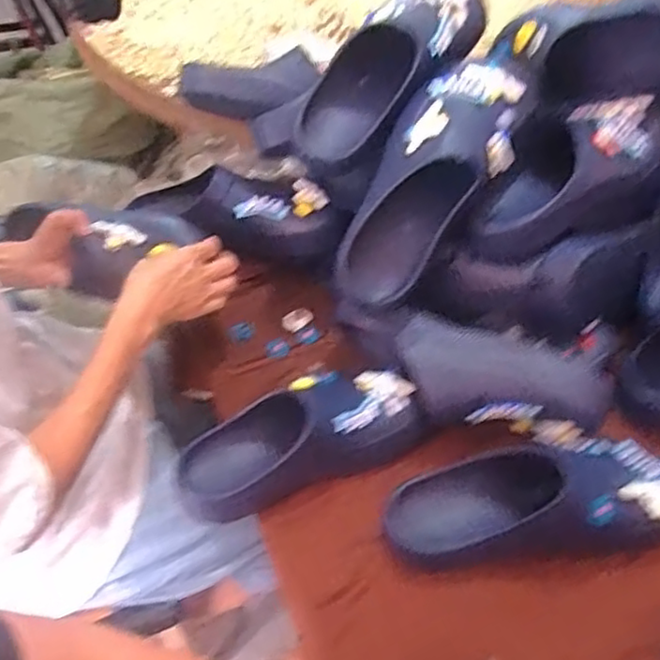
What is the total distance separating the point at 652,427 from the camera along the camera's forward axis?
0.72 meters

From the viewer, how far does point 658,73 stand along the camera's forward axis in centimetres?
73.9

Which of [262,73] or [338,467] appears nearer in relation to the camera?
[338,467]

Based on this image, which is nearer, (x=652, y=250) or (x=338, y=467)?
(x=338, y=467)

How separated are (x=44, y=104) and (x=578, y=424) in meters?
1.64

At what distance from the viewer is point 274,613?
1.18 metres

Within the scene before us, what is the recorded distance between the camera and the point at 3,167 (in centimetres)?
147.6

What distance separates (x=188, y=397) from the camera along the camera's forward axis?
925mm

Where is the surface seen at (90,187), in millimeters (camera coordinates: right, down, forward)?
(-557, -331, 1550)

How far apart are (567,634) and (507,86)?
0.54 metres

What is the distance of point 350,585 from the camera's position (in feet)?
2.08

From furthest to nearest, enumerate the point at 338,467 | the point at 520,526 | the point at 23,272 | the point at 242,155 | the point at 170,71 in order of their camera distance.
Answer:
the point at 170,71, the point at 242,155, the point at 23,272, the point at 338,467, the point at 520,526

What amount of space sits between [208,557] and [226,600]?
15.9 centimetres

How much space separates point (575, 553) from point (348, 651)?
0.792 feet

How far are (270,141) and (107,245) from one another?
0.23 m

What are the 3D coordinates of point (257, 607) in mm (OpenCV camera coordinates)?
(-128, 489, 1185)

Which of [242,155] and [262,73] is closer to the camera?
[262,73]

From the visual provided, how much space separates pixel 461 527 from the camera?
2.048ft

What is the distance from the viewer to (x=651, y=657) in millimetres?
594

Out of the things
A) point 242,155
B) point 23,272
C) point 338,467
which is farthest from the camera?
point 242,155

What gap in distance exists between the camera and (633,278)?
77.4 cm

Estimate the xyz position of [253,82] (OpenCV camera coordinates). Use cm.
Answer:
(-10.0, -32.3, 86.4)

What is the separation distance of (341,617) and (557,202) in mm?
453
